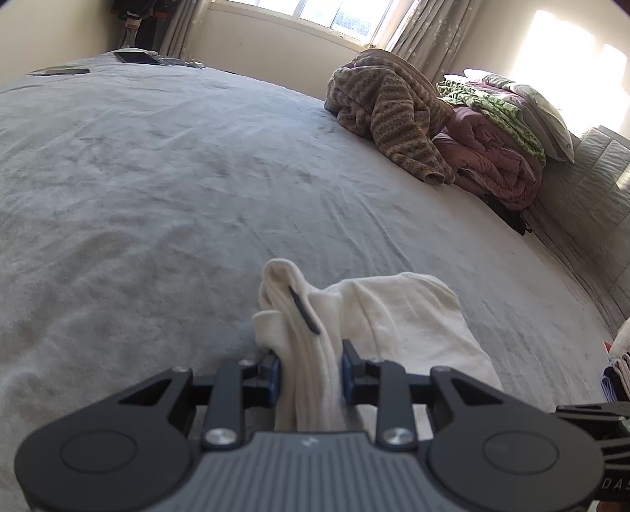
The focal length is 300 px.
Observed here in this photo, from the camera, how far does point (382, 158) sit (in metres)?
0.745

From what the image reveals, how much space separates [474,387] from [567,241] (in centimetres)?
122.3

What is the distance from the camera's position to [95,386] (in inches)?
4.24

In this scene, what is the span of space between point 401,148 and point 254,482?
2.707 ft

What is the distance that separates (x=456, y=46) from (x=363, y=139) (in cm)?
211.1

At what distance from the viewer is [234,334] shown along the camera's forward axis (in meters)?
0.173

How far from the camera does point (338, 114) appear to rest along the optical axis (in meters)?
1.012

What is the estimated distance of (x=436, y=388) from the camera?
8.4 centimetres

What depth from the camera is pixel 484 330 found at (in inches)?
11.60

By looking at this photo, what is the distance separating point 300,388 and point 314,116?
87.7 centimetres

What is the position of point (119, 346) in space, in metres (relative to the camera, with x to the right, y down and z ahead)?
(-0.103, 0.046, 0.130)

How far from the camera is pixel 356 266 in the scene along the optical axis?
28.4cm

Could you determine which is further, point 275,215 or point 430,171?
point 430,171

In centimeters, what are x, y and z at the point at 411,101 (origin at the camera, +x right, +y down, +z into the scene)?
(28.7, -46.2, 78.7)

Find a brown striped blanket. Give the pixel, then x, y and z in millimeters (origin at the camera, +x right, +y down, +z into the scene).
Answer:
(390,113), at (212, -403, 768)

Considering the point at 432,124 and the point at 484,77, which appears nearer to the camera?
the point at 432,124

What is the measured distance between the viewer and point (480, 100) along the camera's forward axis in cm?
93.3

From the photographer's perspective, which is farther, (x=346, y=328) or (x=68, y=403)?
(x=346, y=328)

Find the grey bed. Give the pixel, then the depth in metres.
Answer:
(151,186), 0.251 metres
